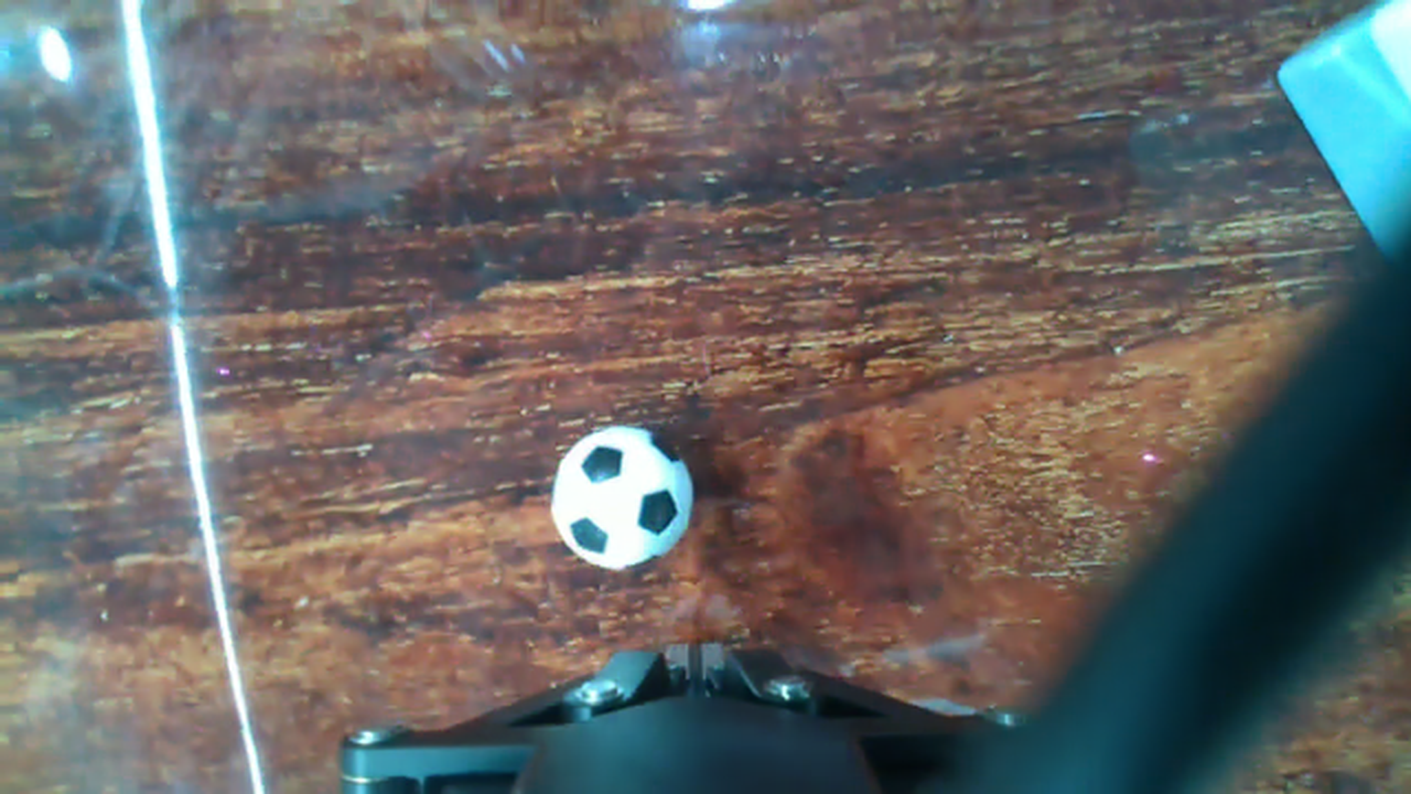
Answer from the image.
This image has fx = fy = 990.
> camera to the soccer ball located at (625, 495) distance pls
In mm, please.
236 mm
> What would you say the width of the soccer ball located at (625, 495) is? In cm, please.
3.4 cm
